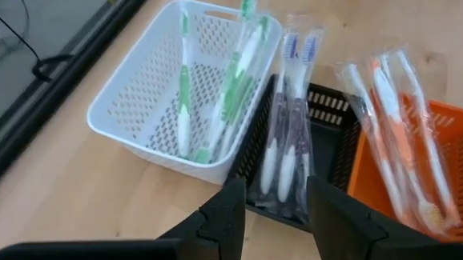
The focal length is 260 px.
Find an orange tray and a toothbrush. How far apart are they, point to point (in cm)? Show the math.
Orange tray: pixel (459, 122), depth ≈ 27.2 cm
Toothbrush: pixel (277, 116), depth ≈ 27.2 cm
Gap across the image ≈ 19.3 cm
Depth gap = 27.2 − 27.2 = 0.0 cm
Straight-line distance = √(gap across the image² + depth gap²) = √(19.3² + 0.0²) = 19.3 cm
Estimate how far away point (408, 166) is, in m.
0.256
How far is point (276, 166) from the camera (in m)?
0.272
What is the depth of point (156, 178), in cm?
29.9
